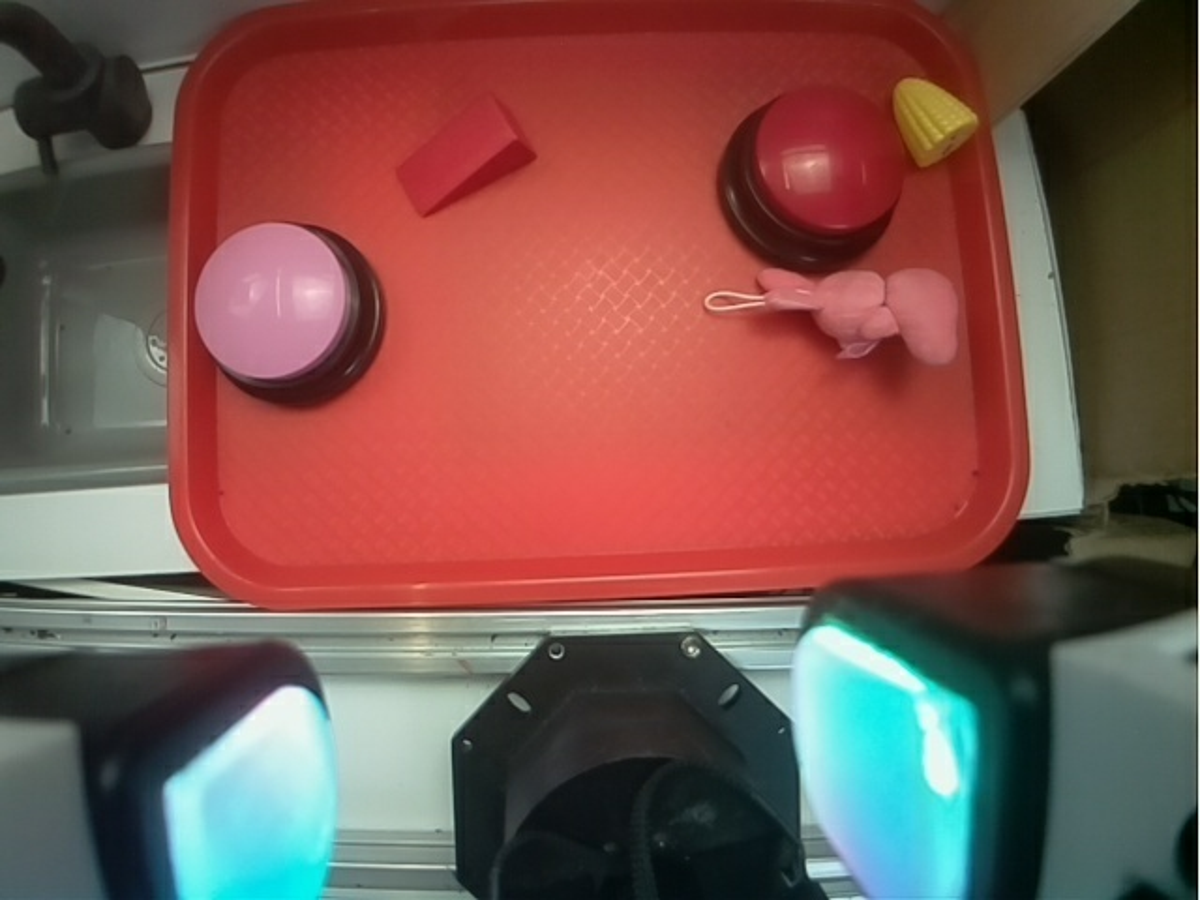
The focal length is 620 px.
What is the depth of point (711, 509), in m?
0.295
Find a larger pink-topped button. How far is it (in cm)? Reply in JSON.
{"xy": [276, 299], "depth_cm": 26.9}
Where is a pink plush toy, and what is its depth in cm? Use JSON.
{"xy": [859, 308], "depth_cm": 27.1}
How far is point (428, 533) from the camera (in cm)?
29.1
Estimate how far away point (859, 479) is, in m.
0.298
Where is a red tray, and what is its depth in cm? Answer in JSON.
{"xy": [555, 435], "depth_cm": 29.5}
